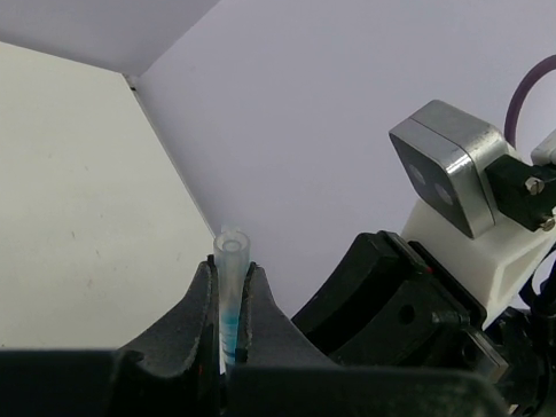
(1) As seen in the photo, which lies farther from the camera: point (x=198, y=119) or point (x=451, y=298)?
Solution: Point (x=198, y=119).
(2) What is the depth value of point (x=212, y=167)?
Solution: About 84.1cm.
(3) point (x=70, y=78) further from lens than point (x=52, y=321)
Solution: Yes.
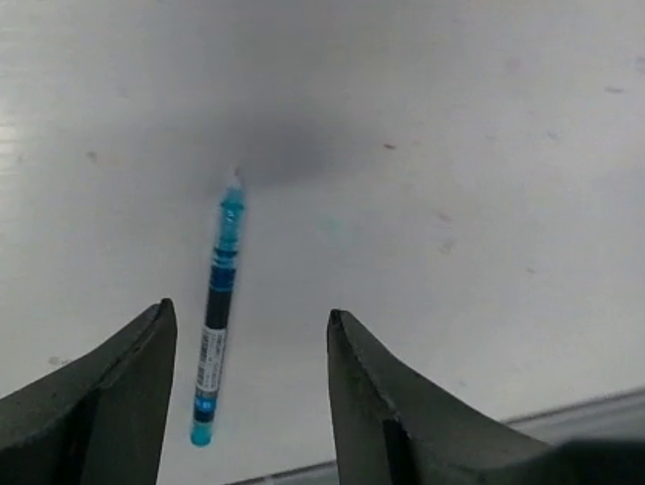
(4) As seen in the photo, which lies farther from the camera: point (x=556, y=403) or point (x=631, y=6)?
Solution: Point (x=556, y=403).
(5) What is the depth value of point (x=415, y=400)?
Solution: About 9.0cm.
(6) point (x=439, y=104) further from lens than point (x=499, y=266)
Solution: No.
